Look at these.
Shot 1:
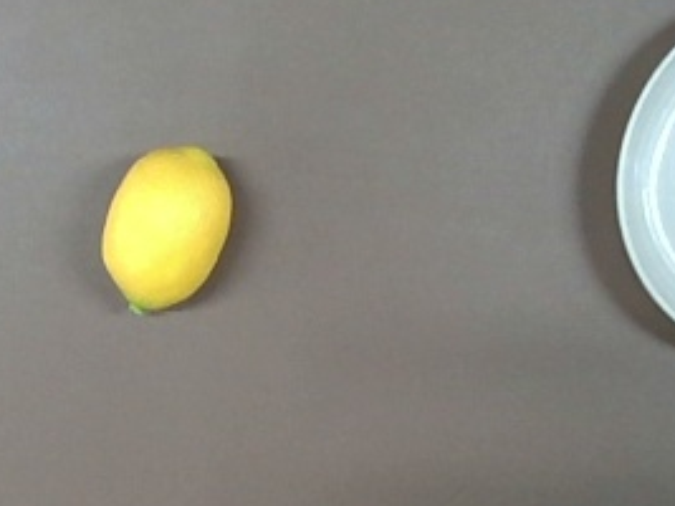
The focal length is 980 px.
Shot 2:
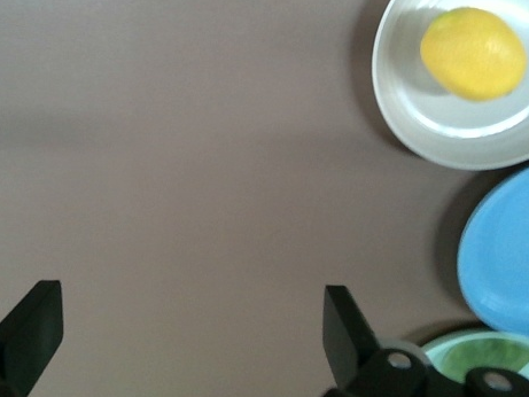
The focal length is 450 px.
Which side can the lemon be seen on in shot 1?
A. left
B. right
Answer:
A.
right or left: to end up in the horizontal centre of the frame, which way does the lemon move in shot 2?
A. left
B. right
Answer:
A.
